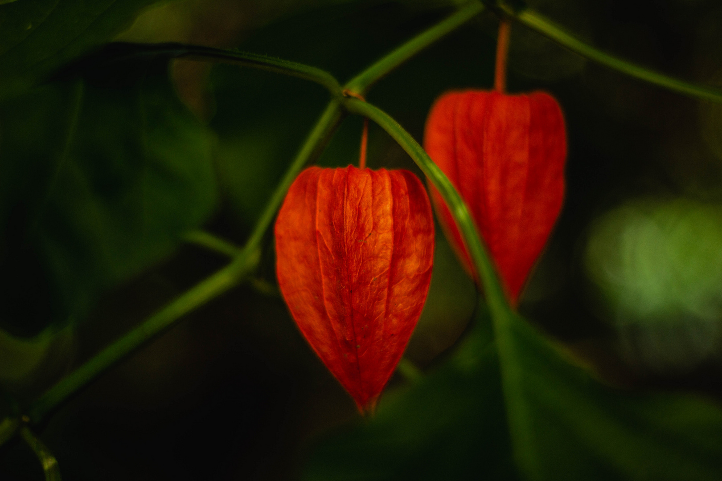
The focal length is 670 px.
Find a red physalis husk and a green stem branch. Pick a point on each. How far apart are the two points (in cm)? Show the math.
Red physalis husk: pixel (355, 269), depth ~ 13.8 cm
Green stem branch: pixel (230, 59), depth ~ 15.1 cm
Offset across the image ~ 5.5 cm
Depth offset = 15.1 - 13.8 = 1.3 cm
Straight-line distance = sqrt(offset across the image**2 + depth offset**2) = sqrt(5.5**2 + 1.3**2) = 5.7 cm
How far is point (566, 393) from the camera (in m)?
0.127
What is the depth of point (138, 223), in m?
0.186
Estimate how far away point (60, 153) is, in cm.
17.4
